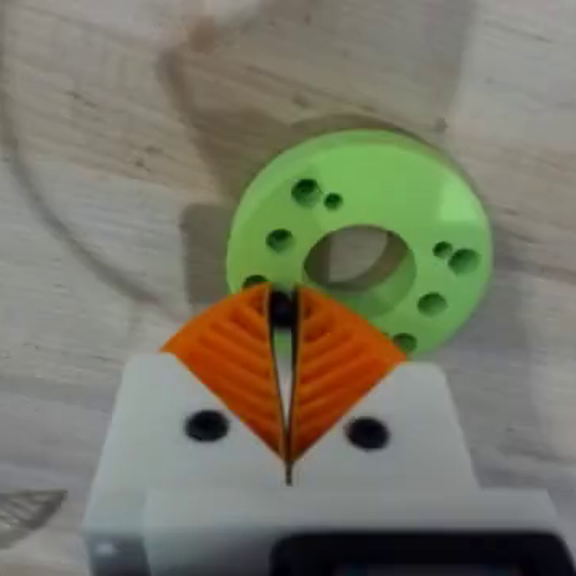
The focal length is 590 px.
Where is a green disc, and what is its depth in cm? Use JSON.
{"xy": [364, 176], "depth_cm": 18.9}
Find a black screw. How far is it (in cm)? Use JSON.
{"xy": [207, 426], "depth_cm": 14.2}
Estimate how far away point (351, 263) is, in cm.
21.3
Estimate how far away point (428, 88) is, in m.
0.19
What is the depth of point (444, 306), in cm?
20.4
